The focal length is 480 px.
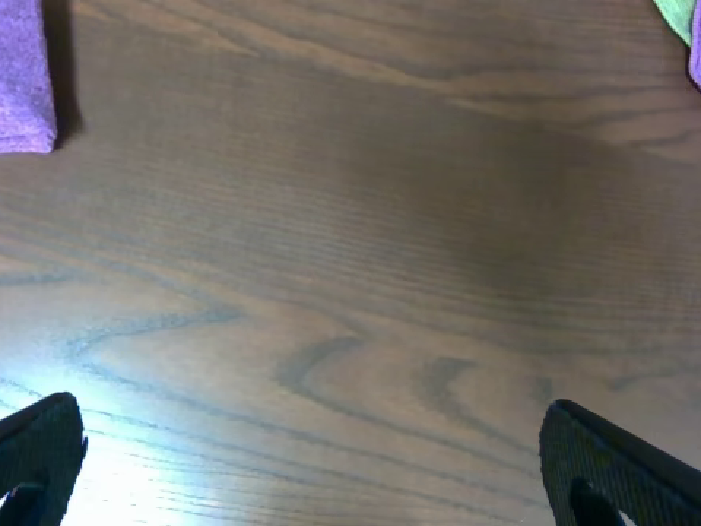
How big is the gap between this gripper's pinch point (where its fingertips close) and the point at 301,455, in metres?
0.23

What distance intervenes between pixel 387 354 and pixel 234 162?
0.17 metres

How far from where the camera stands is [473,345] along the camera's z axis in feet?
1.08

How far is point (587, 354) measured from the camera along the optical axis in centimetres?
34.4

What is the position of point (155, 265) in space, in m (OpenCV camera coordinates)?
(-0.127, 0.001, 0.298)

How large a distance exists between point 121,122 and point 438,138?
22.0 cm

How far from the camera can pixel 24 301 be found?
11.05 inches

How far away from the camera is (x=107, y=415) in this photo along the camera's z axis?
28.2cm

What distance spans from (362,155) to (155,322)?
179mm

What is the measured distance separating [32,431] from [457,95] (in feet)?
1.12

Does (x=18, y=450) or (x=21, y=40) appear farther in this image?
(x=21, y=40)

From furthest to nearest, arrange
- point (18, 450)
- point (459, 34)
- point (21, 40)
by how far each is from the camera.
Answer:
point (459, 34) → point (21, 40) → point (18, 450)

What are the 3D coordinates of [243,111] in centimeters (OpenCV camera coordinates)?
(-7.5, -10.5, 32.2)

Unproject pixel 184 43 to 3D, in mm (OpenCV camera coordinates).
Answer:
(-116, -154, 321)

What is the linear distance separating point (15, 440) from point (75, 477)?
2.5 cm

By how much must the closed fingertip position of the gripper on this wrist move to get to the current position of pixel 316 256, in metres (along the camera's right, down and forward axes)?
(-0.014, -0.039, 0.224)

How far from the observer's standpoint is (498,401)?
12.93 inches

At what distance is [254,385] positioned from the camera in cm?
30.0

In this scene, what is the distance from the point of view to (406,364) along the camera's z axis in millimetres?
320

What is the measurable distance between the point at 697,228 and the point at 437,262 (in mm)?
202

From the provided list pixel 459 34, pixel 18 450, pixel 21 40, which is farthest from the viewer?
pixel 459 34

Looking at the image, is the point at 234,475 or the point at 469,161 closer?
the point at 234,475

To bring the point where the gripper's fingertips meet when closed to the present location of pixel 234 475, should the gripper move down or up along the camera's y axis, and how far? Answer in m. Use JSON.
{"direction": "down", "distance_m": 0.099}

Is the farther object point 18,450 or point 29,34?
point 29,34

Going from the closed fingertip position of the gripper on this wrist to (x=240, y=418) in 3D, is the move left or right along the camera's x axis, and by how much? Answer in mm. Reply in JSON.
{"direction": "left", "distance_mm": 61}

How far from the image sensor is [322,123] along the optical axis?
0.33 m

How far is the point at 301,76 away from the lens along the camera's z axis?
0.33 meters
